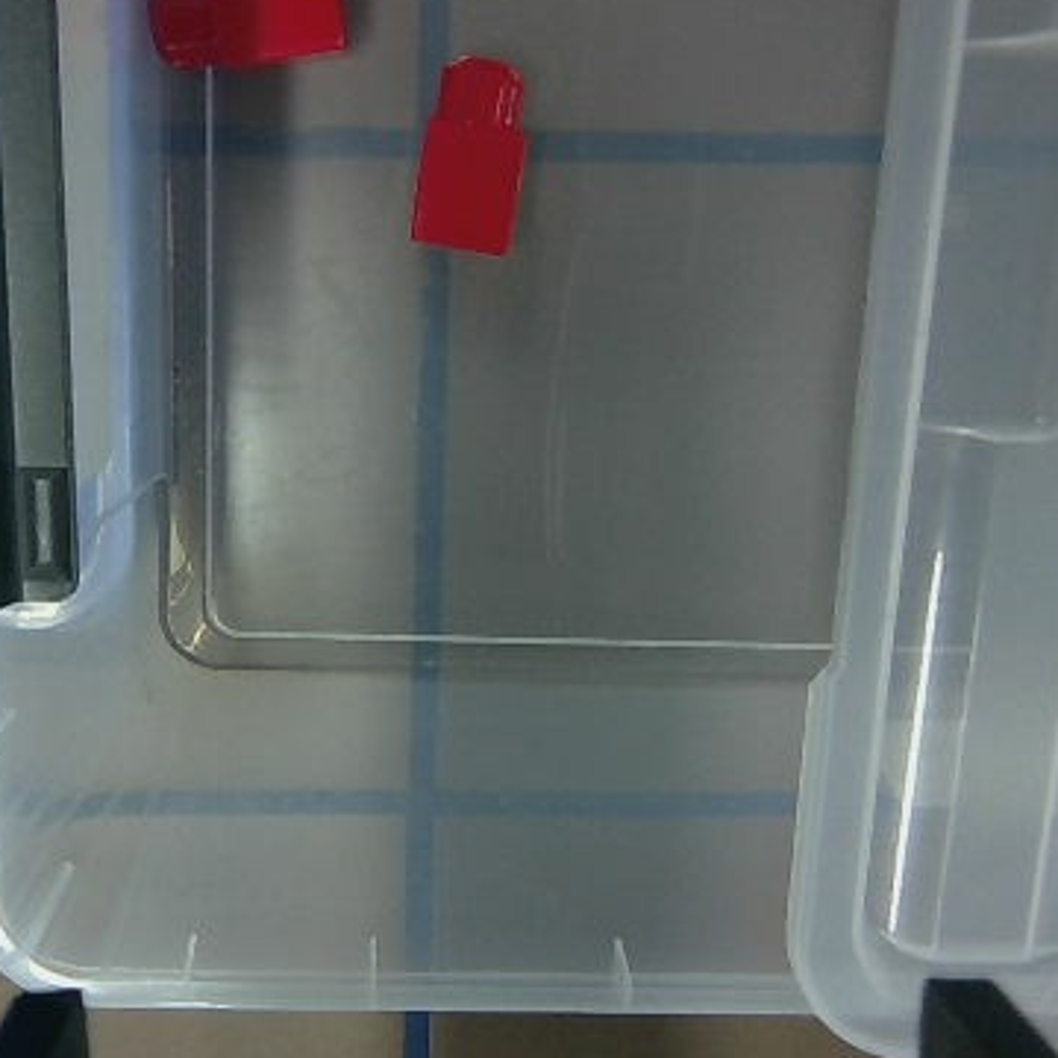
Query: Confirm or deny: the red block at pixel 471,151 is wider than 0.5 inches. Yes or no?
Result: Yes
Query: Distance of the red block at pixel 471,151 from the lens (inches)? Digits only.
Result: 16
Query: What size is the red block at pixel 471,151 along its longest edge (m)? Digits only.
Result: 0.06
